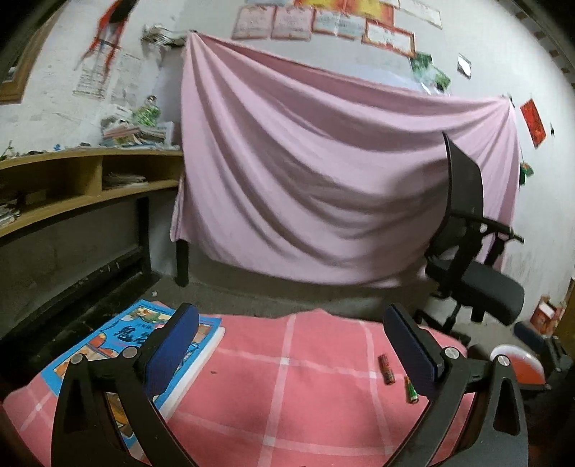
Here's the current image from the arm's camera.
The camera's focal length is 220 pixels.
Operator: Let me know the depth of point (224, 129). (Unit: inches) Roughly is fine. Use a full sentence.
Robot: The distance from the camera to point (224, 129) is 32in.
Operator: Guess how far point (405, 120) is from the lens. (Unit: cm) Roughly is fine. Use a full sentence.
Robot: From the viewpoint of this photo, point (405, 120) is 77cm away.
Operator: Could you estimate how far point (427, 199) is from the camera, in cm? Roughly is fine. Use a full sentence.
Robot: The camera is separated from point (427, 199) by 86cm.
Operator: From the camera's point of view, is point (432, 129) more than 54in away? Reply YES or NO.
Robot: NO.
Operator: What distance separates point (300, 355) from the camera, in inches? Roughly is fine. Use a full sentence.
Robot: From where the picture was taken, point (300, 355) is about 9in away.
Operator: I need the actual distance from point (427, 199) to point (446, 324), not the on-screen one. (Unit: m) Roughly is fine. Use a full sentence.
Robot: The distance of point (427, 199) from point (446, 324) is about 0.58m.
